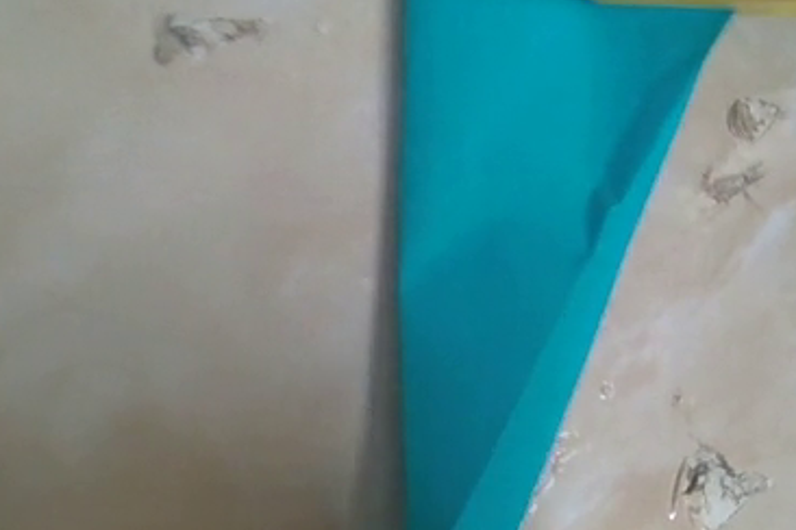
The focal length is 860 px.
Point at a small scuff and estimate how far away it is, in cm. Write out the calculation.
Pixel: (712, 489)
Edges: (691, 524), (732, 466)
Size in pixels = √((732 - 691)² + (524 - 466)²) = 71 px
Real size ≈ 1.1 cm
Depth = focal length · real size / size in pixels = 860 · 1.1 / 71 = 13.3 cm
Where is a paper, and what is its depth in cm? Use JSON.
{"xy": [546, 94], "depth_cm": 10.7}
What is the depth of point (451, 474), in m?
0.108
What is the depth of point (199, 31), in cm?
9.6
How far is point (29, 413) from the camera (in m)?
0.091
